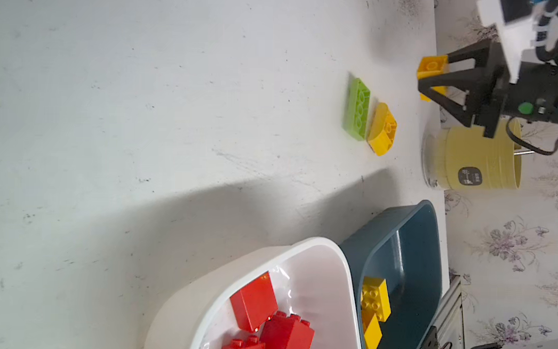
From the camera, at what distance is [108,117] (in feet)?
0.762

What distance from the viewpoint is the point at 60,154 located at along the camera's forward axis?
214 mm

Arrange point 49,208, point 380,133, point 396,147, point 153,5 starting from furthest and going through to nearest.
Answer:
point 396,147, point 380,133, point 153,5, point 49,208

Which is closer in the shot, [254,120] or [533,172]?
[254,120]

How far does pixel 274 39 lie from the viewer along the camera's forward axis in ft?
1.119

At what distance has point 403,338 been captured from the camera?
424mm

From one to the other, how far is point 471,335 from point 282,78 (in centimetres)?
80.4

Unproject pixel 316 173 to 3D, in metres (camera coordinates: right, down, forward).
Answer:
(0.042, 0.000, 0.374)

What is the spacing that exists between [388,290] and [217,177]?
0.326 metres

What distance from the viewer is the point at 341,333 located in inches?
12.10

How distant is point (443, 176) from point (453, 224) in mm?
255

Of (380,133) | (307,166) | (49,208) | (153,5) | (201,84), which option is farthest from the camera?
(380,133)

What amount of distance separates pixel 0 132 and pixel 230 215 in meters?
0.139

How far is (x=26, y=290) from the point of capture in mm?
197

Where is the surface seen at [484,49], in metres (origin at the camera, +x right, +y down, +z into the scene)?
(0.242, -0.138, 0.385)

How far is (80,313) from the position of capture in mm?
212

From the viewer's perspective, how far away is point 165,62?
0.858 ft

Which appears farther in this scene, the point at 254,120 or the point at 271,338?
the point at 254,120

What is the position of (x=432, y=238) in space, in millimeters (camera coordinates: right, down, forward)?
(229, 88, 482)

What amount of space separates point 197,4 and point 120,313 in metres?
0.205

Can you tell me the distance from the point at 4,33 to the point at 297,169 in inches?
8.51

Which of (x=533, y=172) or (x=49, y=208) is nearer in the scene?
(x=49, y=208)

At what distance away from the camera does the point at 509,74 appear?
1.171ft
